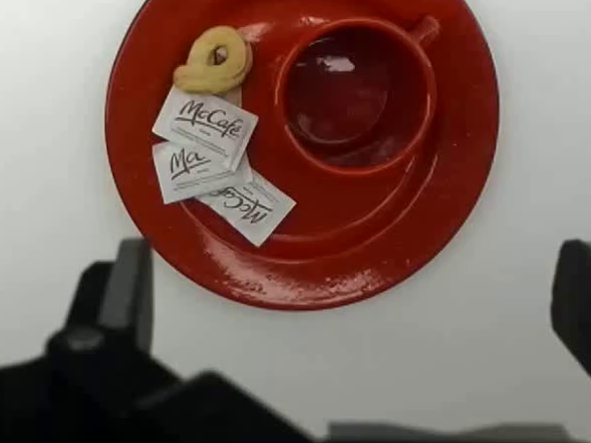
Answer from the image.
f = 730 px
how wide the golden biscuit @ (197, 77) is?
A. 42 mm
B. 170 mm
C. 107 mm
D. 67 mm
A.
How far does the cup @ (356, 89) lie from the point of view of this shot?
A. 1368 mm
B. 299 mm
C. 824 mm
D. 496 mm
D.
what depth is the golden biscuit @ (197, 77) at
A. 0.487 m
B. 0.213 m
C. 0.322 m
A.
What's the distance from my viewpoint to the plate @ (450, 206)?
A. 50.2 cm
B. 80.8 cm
A.
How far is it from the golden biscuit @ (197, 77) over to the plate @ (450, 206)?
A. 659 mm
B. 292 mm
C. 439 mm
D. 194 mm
D.
